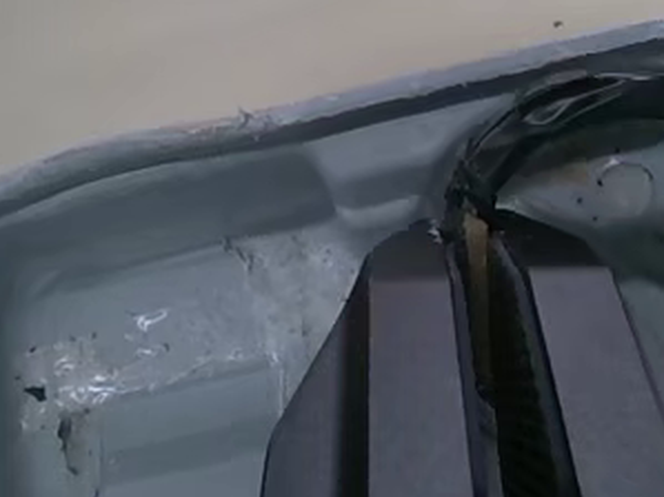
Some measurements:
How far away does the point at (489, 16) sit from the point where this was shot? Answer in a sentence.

The point at (489, 16) sits 13.4 cm from the camera.

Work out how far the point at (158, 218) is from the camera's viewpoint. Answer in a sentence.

The estimated depth of the point at (158, 218) from the camera is 12.9 cm.

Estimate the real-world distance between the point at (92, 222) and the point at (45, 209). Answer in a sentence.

Between the point at (92, 222) and the point at (45, 209), the distance is 0.7 cm.

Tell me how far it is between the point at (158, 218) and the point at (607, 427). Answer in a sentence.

The point at (158, 218) and the point at (607, 427) sit about 8.1 cm from each other.

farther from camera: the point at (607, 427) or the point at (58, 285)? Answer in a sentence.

Looking at the point at (607, 427) and the point at (58, 285), the one further back is the point at (58, 285).

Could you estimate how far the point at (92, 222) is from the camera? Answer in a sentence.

The point at (92, 222) appears at a camera distance of 13.0 cm.

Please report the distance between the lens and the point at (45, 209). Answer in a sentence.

The point at (45, 209) sits 12.6 cm from the camera.

